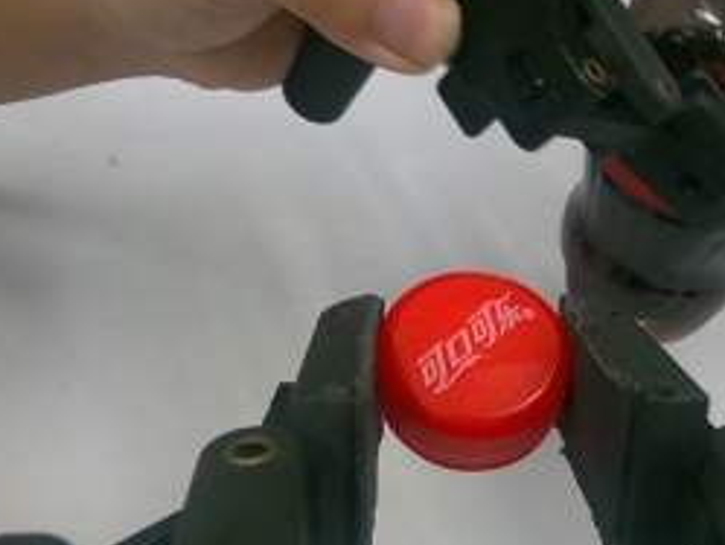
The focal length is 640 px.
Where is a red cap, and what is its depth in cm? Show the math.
Location: (473, 365)
Edge pixels: (474, 272), (474, 470)
Size in pixels = 470 − 272 = 198 px
Physical size ≈ 2.8 cm
Distance from the camera = focal length × physical size / size in pixels = 640 × 2.8 / 198 = 9.1 cm
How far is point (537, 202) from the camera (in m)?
0.32
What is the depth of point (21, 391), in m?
0.27
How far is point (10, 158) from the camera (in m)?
0.34
